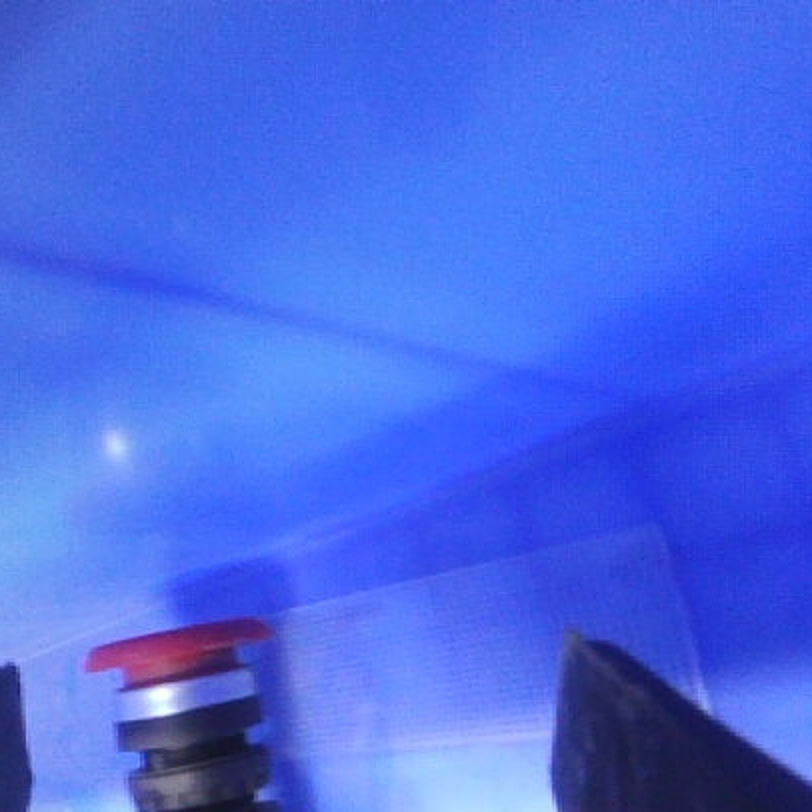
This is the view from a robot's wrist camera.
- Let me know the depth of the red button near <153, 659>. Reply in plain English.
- The red button near <153, 659> has a depth from the camera of 0.190m.
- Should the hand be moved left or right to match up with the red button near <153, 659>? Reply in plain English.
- To center on the red button near <153, 659>, the arm must translate left.
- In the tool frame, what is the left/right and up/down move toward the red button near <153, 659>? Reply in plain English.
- Aligning the claw with the red button near <153, 659> in the gripper's own frame takes 0.026m left and 0.032m down.
